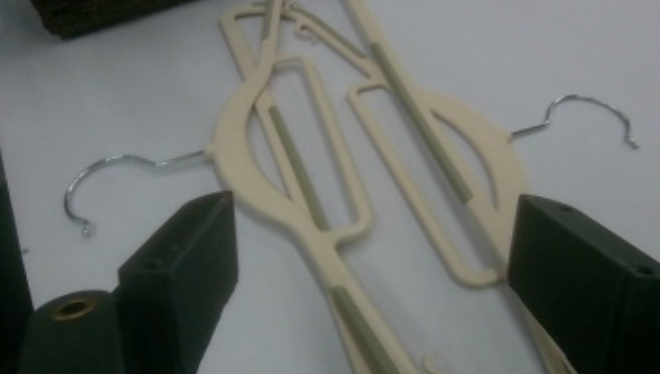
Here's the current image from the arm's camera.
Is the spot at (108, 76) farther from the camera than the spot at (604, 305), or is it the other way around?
spot at (108, 76)
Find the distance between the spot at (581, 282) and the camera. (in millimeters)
76
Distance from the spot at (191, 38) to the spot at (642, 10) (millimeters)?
355
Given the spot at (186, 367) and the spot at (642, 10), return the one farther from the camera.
spot at (642, 10)
